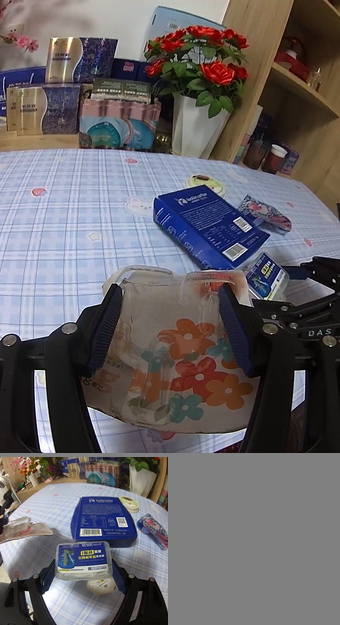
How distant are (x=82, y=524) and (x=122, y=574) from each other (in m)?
0.11

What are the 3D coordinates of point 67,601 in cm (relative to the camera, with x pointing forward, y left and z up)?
(11.6, 3.0, -11.5)

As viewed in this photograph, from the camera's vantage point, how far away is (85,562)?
10.1 cm

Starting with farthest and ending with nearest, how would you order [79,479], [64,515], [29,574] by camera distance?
1. [79,479]
2. [64,515]
3. [29,574]

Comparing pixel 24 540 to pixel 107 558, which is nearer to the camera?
pixel 107 558

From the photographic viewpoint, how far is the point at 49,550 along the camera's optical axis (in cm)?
17.8

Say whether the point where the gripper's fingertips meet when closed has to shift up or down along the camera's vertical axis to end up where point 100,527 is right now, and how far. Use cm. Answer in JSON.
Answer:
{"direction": "up", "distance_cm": 5.9}

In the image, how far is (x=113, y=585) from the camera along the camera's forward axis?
0.12 meters

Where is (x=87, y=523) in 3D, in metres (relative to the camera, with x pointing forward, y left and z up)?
(0.154, -0.008, 0.035)

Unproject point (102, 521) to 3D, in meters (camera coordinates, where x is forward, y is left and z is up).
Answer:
(0.155, -0.037, 0.039)

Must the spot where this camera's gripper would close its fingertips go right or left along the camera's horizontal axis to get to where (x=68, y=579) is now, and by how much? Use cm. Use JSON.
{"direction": "left", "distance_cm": 2.2}

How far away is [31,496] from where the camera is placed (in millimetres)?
428

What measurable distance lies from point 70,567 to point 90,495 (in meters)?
0.30

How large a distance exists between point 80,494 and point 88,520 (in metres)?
0.23

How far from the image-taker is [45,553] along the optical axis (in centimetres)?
17.4

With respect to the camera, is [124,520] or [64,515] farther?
[64,515]

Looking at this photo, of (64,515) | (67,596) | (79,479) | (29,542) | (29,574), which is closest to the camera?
(67,596)

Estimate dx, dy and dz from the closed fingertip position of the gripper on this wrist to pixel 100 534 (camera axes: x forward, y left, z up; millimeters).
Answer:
(6, -28, 45)

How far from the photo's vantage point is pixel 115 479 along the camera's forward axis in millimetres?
310

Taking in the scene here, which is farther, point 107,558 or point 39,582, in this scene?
point 107,558

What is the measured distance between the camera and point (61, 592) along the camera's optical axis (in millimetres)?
127

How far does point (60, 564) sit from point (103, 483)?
0.47m

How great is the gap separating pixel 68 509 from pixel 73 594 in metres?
0.25

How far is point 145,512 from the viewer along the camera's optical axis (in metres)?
0.22

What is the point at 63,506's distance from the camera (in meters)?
0.27

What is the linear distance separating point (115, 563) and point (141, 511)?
0.848 feet

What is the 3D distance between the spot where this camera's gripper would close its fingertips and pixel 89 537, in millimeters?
42
